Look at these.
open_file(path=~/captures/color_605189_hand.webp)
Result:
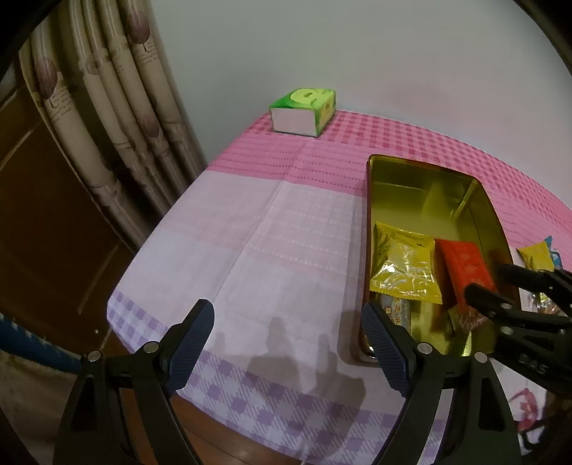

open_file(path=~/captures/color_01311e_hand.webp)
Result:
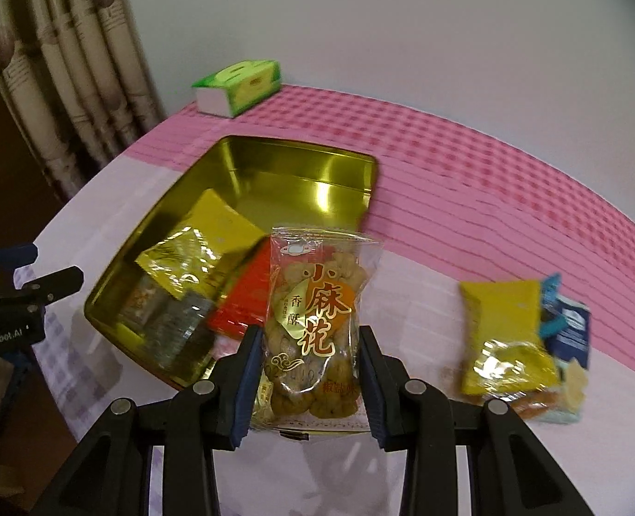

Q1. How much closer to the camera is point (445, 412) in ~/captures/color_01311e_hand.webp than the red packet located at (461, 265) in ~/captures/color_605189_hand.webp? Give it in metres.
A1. 0.109 m

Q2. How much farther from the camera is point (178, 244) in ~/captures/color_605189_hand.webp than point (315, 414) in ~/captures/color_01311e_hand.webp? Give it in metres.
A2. 0.167 m

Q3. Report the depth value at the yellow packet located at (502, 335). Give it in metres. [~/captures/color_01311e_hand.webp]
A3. 0.163 m

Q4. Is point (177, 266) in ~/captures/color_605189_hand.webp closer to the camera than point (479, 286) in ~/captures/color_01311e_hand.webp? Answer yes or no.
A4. no

